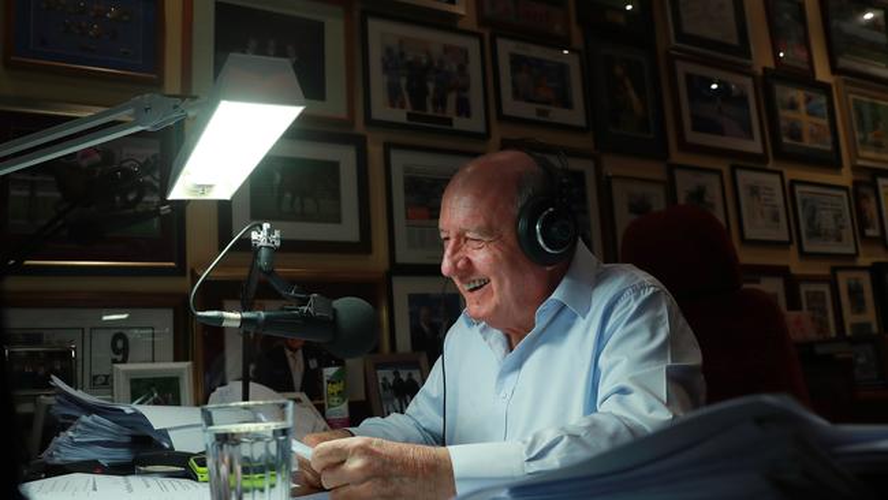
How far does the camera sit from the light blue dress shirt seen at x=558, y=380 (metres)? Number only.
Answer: 1.7
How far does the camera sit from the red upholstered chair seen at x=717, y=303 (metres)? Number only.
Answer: 2.0
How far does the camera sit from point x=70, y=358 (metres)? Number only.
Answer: 1.9
